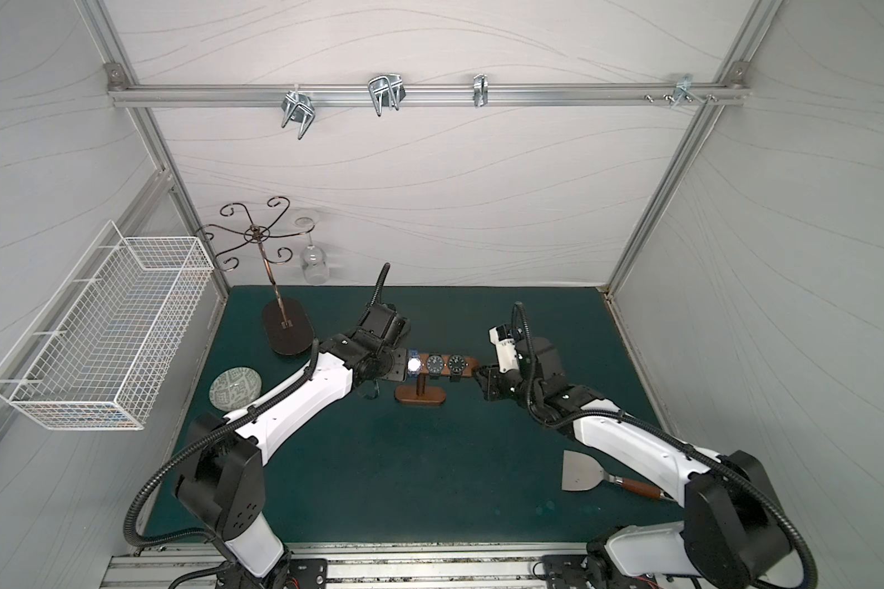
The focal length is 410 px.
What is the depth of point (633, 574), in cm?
61.6
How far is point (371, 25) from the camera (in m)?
0.753
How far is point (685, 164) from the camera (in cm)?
94.1
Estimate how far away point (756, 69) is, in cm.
78.2
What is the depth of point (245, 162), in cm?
95.7
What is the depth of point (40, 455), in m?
0.619
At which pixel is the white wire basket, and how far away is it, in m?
(104, 347), 0.702 m
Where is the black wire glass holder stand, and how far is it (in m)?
(284, 318), 1.113 m
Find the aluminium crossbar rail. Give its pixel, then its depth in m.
(134, 84), 0.811 m
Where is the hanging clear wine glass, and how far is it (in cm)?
(314, 259), 99.2 cm
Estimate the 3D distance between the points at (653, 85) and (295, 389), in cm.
90.9
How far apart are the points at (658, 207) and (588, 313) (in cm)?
32.4
